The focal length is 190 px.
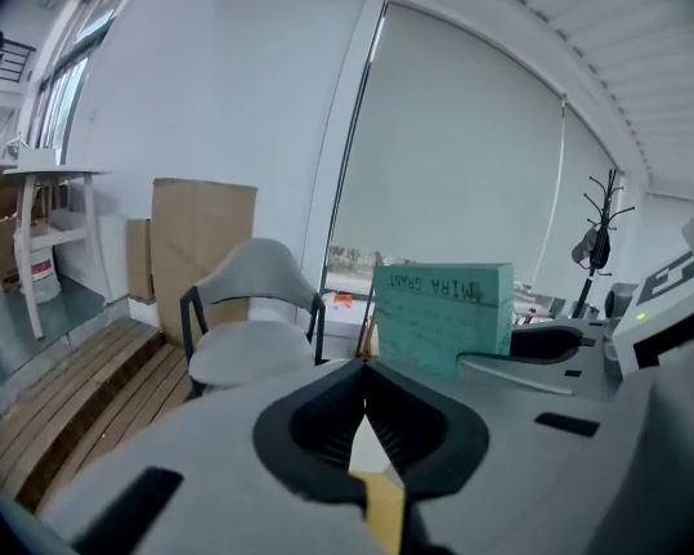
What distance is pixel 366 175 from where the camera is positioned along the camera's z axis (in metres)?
1.03

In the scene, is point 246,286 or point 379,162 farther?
point 379,162

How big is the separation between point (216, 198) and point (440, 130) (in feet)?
4.33

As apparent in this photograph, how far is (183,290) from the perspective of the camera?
94.4 centimetres

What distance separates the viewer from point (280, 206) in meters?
0.89

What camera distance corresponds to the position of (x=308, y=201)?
34.79 inches

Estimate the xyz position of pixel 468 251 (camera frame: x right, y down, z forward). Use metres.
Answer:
(0.835, -0.174, 1.190)

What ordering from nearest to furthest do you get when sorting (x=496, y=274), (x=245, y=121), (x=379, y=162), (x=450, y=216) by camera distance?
(x=496, y=274), (x=245, y=121), (x=379, y=162), (x=450, y=216)

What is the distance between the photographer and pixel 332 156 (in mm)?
805

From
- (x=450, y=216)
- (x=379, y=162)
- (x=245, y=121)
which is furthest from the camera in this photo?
(x=450, y=216)

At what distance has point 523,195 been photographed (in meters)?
1.05

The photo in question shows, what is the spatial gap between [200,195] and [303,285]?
0.70 m

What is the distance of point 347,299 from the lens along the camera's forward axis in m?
1.29

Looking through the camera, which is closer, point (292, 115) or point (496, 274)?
point (496, 274)

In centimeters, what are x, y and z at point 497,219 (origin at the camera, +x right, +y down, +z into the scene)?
(106.1, -40.6, 111.2)

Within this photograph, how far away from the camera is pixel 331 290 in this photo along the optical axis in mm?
1341

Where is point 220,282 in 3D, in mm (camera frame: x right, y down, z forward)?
(-540, 26, 766)

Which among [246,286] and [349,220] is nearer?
[246,286]

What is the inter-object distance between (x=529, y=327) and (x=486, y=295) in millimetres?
71

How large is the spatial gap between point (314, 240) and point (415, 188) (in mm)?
673

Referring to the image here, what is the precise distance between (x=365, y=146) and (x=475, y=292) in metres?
1.13

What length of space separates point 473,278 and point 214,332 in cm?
90.2

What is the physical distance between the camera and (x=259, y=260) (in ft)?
2.89
